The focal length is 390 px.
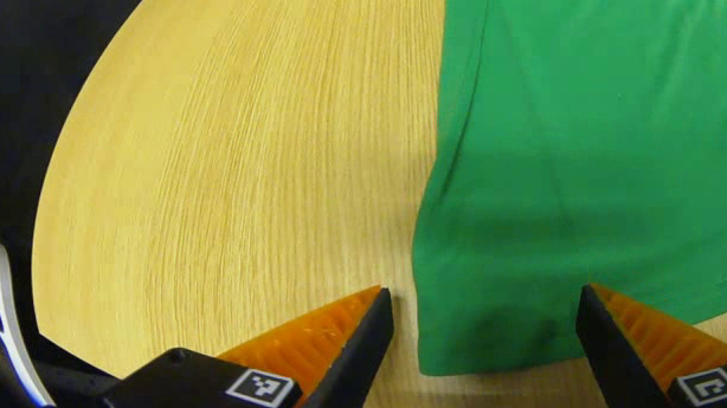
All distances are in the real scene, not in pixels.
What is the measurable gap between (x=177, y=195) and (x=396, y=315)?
148 millimetres

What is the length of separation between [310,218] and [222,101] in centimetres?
11.8

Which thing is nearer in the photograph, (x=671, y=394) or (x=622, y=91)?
(x=671, y=394)

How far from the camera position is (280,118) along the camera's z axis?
0.213 meters

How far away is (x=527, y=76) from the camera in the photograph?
0.181m

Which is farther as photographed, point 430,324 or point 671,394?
point 430,324

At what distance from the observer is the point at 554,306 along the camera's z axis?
0.448 feet

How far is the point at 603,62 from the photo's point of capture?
17.1 centimetres

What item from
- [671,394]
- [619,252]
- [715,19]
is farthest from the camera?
[715,19]

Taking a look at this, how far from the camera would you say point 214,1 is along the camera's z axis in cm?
30.6

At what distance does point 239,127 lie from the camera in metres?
0.219

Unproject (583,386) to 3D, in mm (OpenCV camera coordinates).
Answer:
(79, 90, 121)

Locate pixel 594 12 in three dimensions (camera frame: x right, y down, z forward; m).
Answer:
(0.147, -0.146, 0.187)

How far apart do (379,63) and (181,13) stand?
25.9 cm

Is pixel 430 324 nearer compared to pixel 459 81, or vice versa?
pixel 430 324

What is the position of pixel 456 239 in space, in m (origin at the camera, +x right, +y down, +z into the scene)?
(0.039, 0.018, 0.159)

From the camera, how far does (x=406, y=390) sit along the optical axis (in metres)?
0.142

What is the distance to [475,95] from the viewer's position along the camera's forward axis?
184 mm

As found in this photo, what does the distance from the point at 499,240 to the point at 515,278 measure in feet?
0.065

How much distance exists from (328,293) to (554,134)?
0.137 metres

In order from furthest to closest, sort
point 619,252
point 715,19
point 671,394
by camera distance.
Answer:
point 715,19 → point 619,252 → point 671,394

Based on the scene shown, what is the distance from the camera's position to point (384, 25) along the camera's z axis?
0.744 ft
